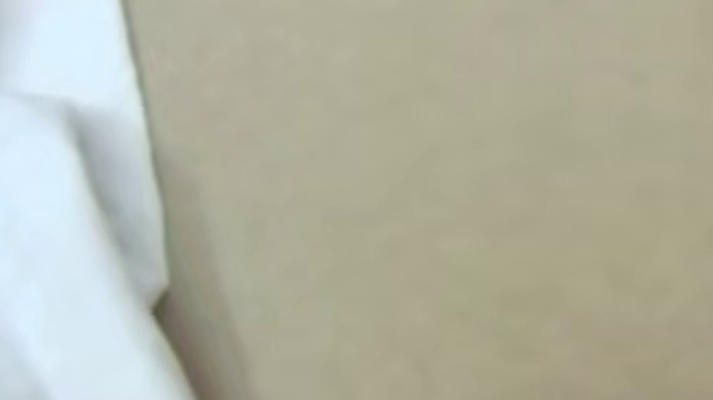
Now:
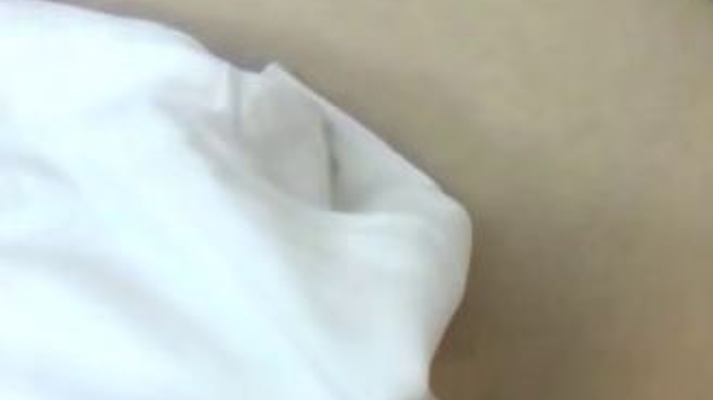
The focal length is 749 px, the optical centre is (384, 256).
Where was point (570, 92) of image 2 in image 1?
out of view
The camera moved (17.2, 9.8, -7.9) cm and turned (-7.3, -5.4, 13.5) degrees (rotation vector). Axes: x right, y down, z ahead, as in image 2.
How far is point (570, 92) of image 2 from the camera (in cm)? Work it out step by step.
Same point in image 1: out of view, so can't triangulate
Estimated depth ≈ 27.5 cm
